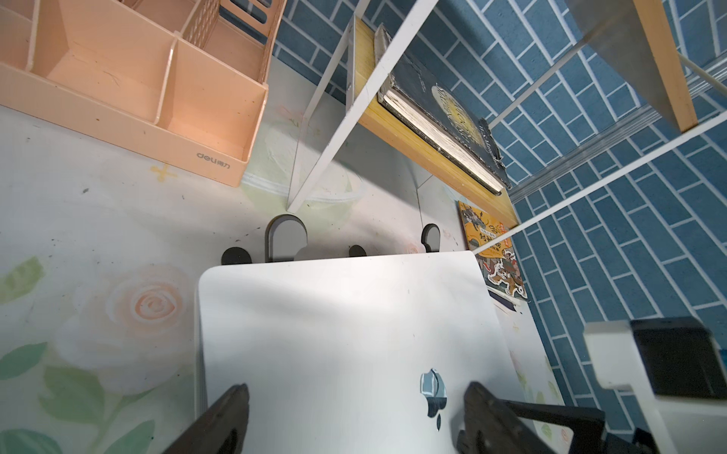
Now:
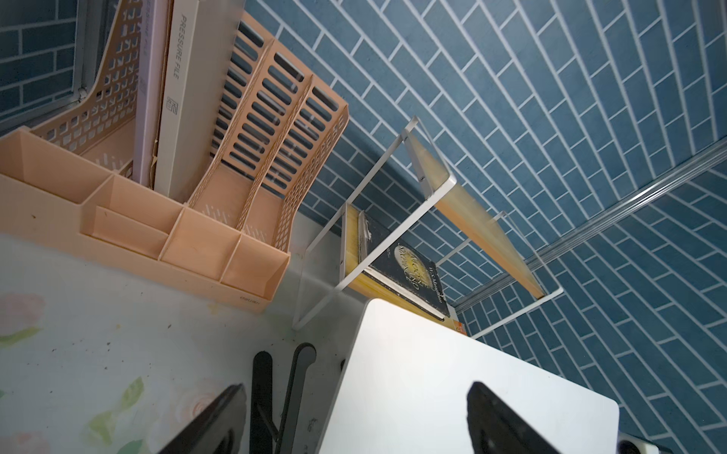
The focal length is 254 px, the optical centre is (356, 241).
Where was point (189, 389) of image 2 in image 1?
[127, 277]
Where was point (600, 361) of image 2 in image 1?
[692, 253]
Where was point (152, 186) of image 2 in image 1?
out of view
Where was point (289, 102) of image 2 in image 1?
out of view
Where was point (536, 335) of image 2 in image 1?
[599, 228]
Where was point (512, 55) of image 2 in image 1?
out of view
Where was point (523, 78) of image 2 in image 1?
out of view
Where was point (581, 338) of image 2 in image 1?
[668, 226]
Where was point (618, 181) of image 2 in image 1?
out of view
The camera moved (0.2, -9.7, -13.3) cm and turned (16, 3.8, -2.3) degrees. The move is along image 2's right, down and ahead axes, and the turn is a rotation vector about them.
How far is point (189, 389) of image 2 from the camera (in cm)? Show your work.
Match in image 1: (127, 277)
Lens distortion: small, but non-square pixels can throw off triangulation
Depth by eye ≈ 31.7 cm
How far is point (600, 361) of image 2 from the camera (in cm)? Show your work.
Match in image 1: (692, 253)
Lens distortion: small, but non-square pixels can throw off triangulation
Depth by eye ≈ 65.8 cm
